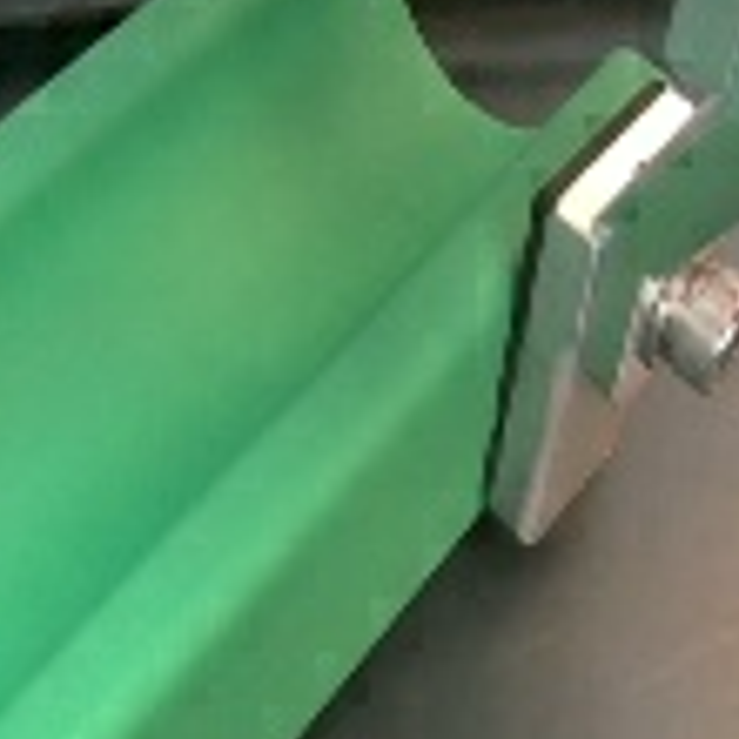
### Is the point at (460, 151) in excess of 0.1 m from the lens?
Yes

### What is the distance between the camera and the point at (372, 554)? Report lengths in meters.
0.131

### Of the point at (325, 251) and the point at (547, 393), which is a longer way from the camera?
point at (325, 251)

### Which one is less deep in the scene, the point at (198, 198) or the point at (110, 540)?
point at (110, 540)

